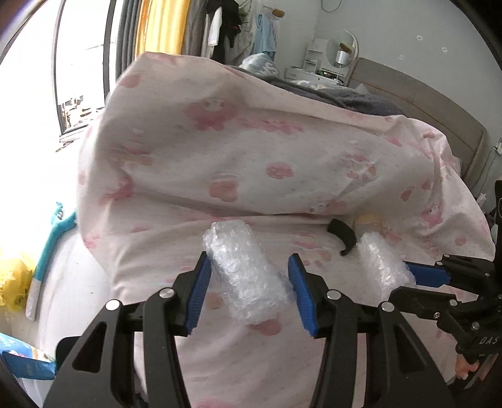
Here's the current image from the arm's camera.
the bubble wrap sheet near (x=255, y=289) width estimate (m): 0.03
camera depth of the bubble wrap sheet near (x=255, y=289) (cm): 9
